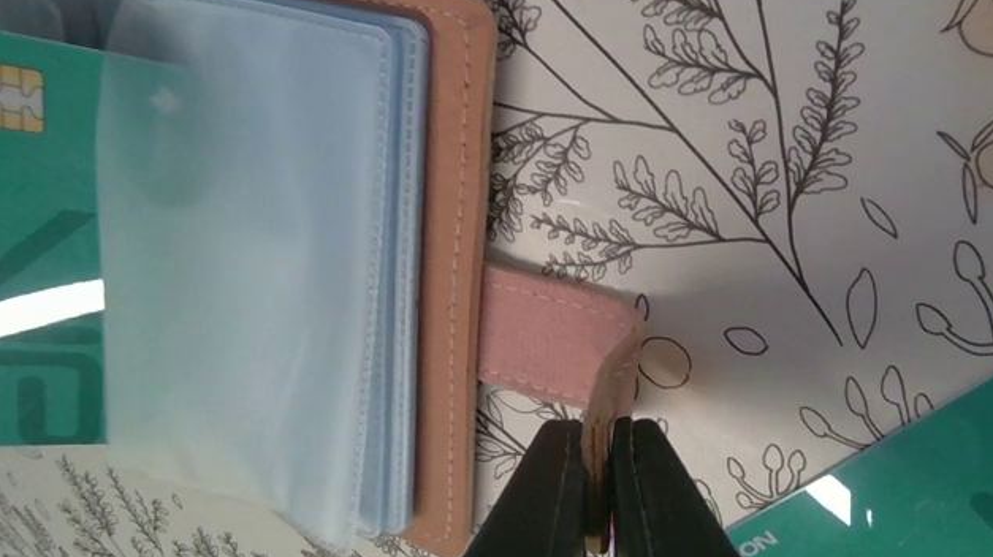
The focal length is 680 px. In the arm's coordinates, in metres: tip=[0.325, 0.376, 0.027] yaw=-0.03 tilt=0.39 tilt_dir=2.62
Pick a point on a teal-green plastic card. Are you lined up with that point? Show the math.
Teal-green plastic card: pixel (11, 390)
Going straight down, the gripper lands at: (642, 401)
Error right in the picture ≈ -0.124 m
Error up in the picture ≈ -0.009 m
Picture right, in the arm's axes = (cos(yaw), sin(yaw)) = (cos(-0.03), sin(-0.03)) = (1.000, -0.030)
Picture up, in the arm's axes = (-sin(yaw), cos(yaw)) = (0.030, 1.000)
Move = error right × picture right + error up × picture up = -0.124 × (1.000, -0.030) + (-0.009) × (0.030, 1.000) = (-0.124, -0.005) m
New position = tip + move = (0.325, 0.376) + (-0.124, -0.005) = (0.201, 0.371) m
Distance to move = √((-0.124)² + (-0.005)²) = 0.124 m
Lined up (within 0.02 m)? 0.124 ≥ 0.02, so no
